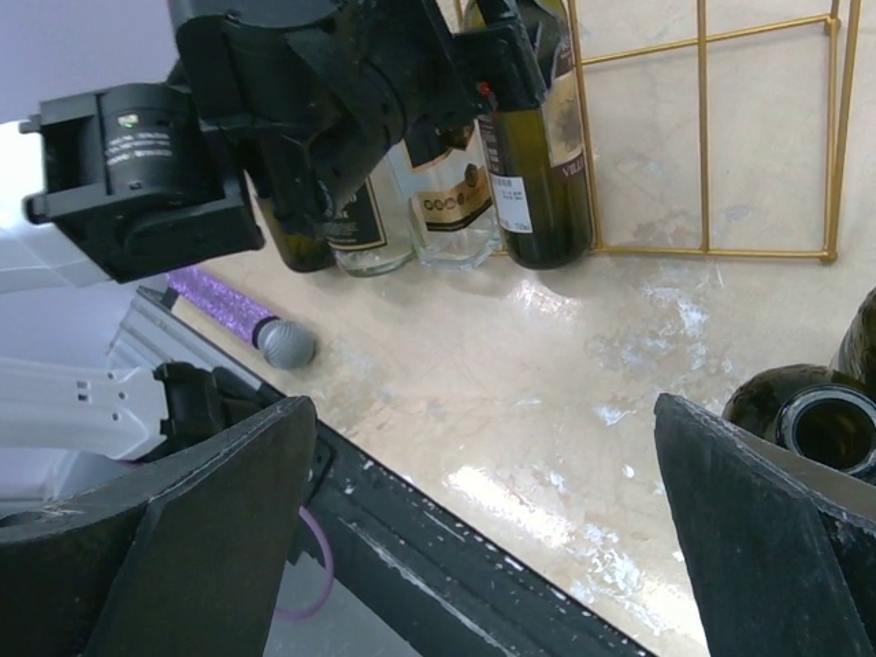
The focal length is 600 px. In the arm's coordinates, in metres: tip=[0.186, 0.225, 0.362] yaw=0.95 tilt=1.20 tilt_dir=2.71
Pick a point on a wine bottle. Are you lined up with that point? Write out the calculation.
Wine bottle: at (802, 407)
Where the gripper would land, going straight down: (685, 512)
Offset right in the picture ~ 0.077 m
Offset up in the picture ~ 0.013 m
Picture right, in the arm's axes = (cos(yaw), sin(yaw)) = (cos(0.95), sin(0.95)) = (0.582, 0.813)
Picture up, in the arm's axes = (-sin(yaw), cos(yaw)) = (-0.813, 0.582)
Move = offset right * picture right + offset up * picture up = 0.077 * (0.582, 0.813) + 0.013 * (-0.813, 0.582) = (0.034, 0.070) m
New position = tip + move = (0.186, 0.225) + (0.034, 0.070) = (0.220, 0.295) m
Length of the move = sqrt(0.034**2 + 0.070**2) = 0.078 m
Lined up (within 0.02 m)? 0.078 >= 0.02, so no
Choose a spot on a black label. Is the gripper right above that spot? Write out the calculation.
Black label: at (356, 233)
Where the gripper would land, going straight down: (685, 512)
Offset right in the picture ~ -0.235 m
Offset up in the picture ~ 0.236 m
Picture right, in the arm's axes = (cos(yaw), sin(yaw)) = (cos(0.95), sin(0.95)) = (0.582, 0.813)
Picture up, in the arm's axes = (-sin(yaw), cos(yaw)) = (-0.813, 0.582)
Move = offset right * picture right + offset up * picture up = -0.235 * (0.582, 0.813) + 0.236 * (-0.813, 0.582) = (-0.329, -0.054) m
New position = tip + move = (0.186, 0.225) + (-0.329, -0.054) = (-0.143, 0.171) m
Length of the move = sqrt((-0.329)**2 + (-0.054)**2) = 0.333 m
Lined up (within 0.02 m)? 0.333 >= 0.02, so no
